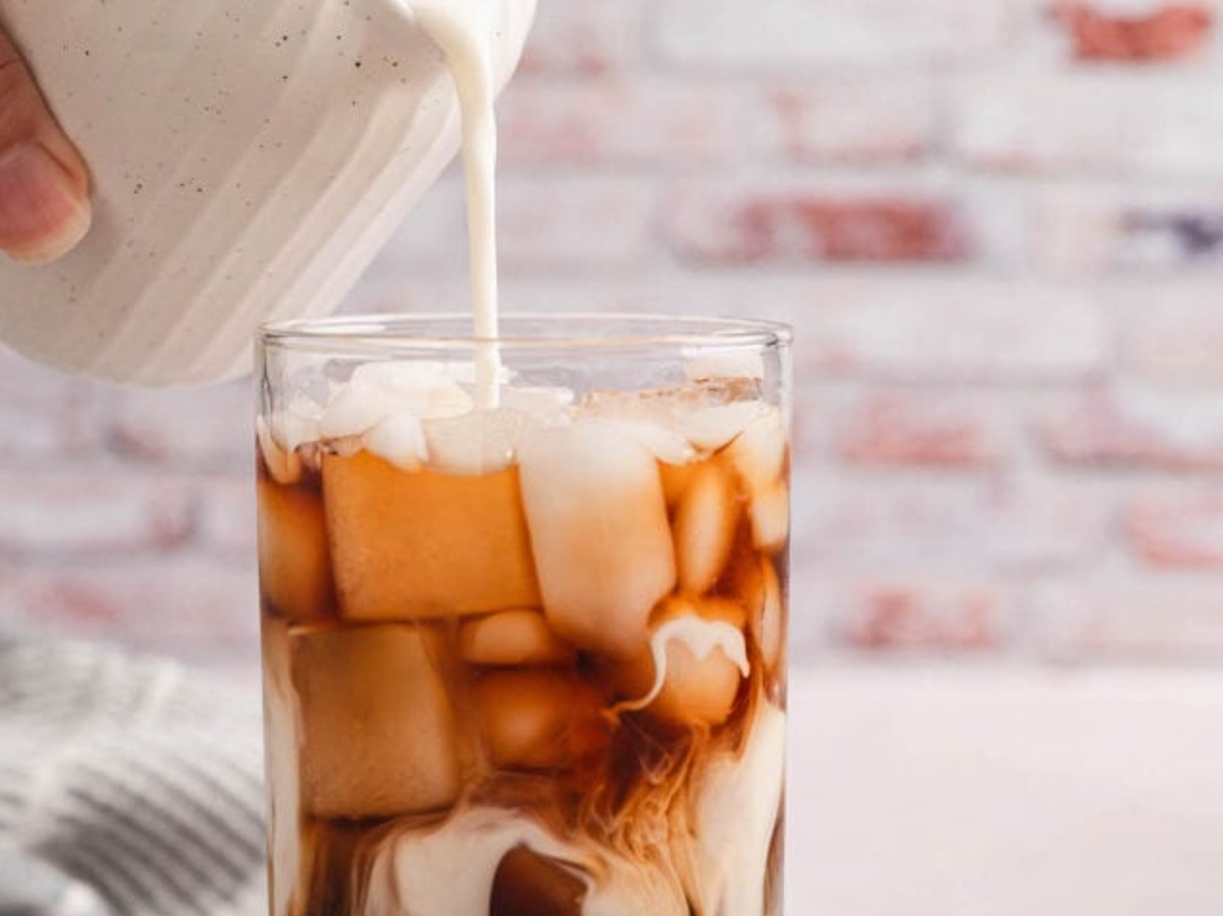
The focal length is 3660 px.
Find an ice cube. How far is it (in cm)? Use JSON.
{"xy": [599, 533], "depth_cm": 42.8}
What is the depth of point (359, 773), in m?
0.437
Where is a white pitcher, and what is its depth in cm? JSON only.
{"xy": [227, 8], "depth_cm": 43.2}
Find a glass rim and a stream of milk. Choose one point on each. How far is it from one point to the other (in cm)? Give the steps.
Glass rim: at (522, 334), depth ≈ 46.5 cm
Stream of milk: at (476, 152), depth ≈ 45.0 cm
Gap in the image plane ≈ 2.2 cm
Depth gap = 46.5 - 45.0 = 1.5 cm
Distance = √(gap in the image plane² + depth gap²) = √(2.2² + 1.5²) = 2.7 cm
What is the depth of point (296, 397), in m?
0.444
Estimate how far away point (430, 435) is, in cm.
42.9
